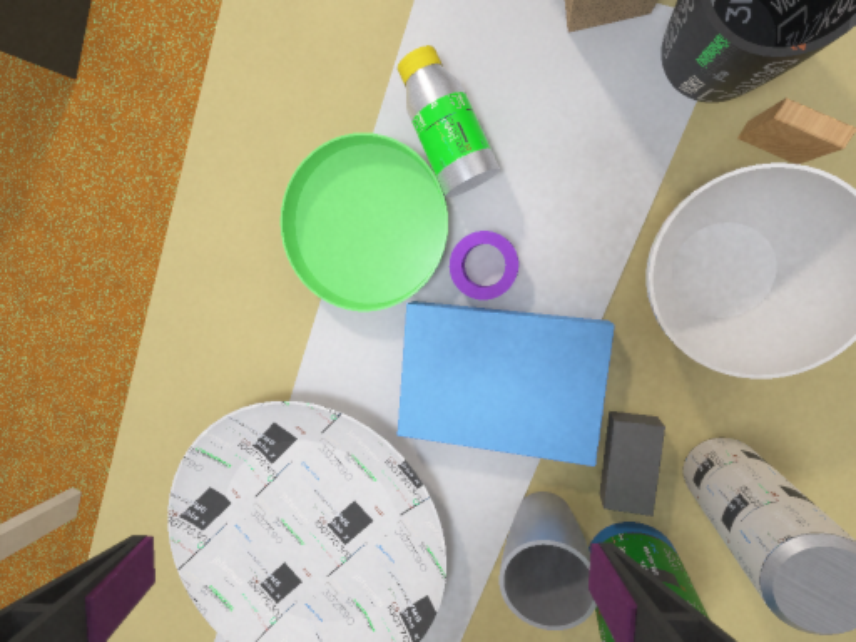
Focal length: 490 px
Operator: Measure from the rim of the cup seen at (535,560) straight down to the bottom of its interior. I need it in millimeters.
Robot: 77
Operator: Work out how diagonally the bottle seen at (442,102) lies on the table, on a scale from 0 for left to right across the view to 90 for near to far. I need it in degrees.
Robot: 65
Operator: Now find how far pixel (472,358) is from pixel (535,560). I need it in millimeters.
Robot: 163
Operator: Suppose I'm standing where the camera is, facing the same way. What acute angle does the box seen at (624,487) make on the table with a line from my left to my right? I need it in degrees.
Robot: 87
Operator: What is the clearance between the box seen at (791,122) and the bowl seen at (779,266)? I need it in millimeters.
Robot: 20
